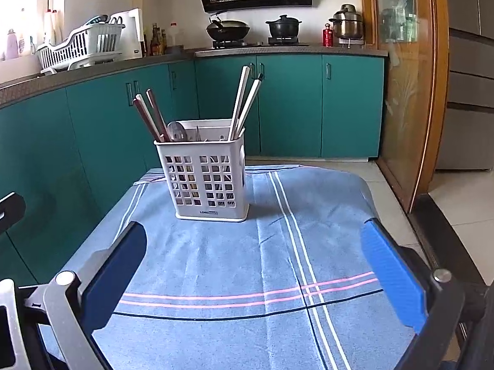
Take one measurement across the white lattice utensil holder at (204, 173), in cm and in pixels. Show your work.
Physical span ≈ 18.2 cm
Edges: (198, 120), (204, 220)
Span in pixels = √((204 - 198)² + (220 - 120)²) = 100 px
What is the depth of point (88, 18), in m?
1.210
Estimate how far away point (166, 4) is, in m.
1.970
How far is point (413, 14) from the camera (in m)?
1.011
